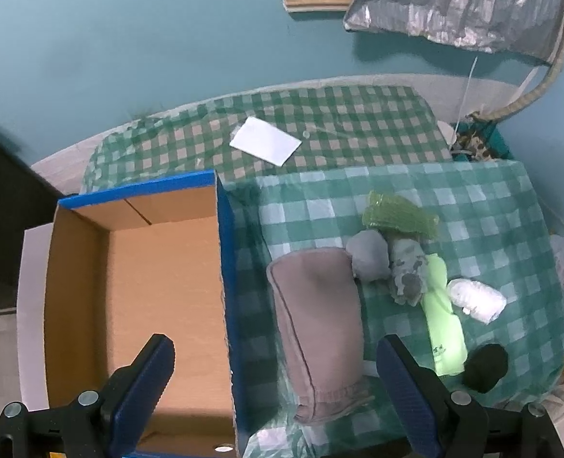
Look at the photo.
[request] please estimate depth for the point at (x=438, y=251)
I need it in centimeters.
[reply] The camera is 38.4 cm from the point at (x=438, y=251).
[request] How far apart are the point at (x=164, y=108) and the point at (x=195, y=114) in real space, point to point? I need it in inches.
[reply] 4.2 in or so.
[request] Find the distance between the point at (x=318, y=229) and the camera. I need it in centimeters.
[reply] It's 39.9 cm away.
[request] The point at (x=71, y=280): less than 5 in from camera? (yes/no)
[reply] No.
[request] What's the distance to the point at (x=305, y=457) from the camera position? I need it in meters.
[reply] Somewhere near 0.284 m.
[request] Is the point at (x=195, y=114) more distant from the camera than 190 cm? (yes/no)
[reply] No.
